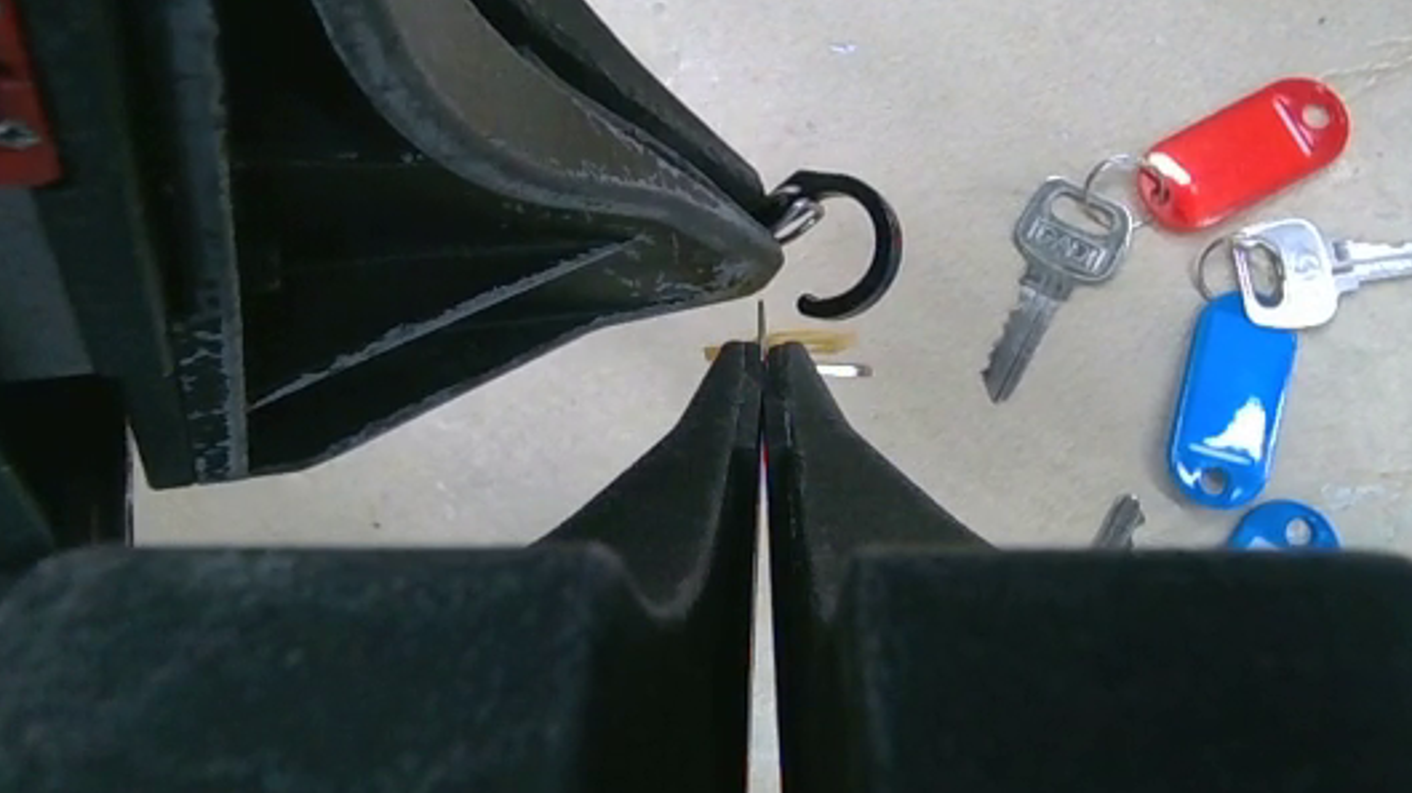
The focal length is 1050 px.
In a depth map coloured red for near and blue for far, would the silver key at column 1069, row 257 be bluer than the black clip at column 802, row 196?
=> Yes.
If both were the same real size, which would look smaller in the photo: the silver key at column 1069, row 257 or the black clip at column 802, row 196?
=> The silver key.
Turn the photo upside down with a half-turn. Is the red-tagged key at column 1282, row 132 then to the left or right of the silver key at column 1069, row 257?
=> Left.
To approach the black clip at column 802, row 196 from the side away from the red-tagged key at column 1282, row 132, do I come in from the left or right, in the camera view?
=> Left.
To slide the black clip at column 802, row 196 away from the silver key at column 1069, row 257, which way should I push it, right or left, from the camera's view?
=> Left.
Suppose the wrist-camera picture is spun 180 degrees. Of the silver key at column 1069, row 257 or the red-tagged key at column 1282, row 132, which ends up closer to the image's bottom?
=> The red-tagged key.
